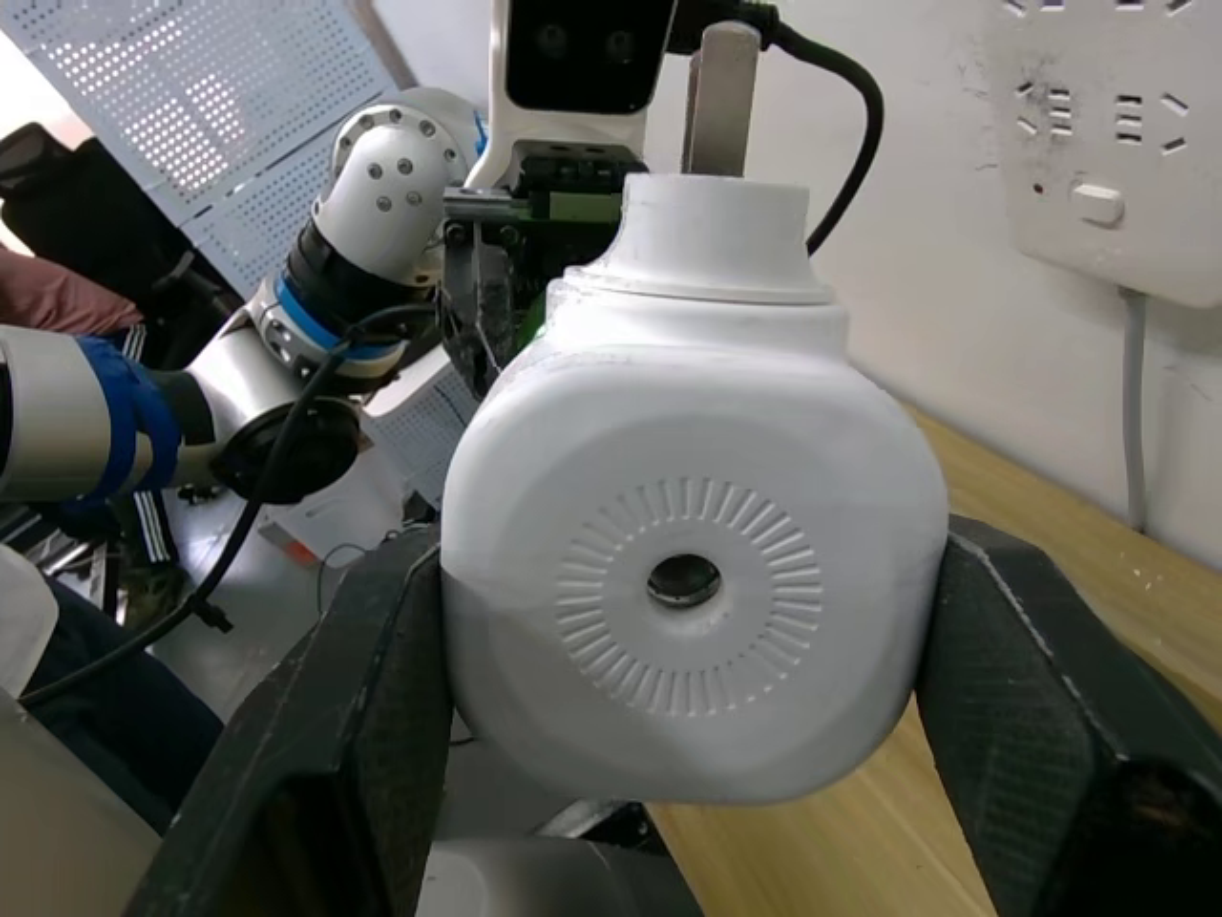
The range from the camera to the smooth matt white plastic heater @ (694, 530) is 8.2 cm.
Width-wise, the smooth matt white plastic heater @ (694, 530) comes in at 5.6 cm.
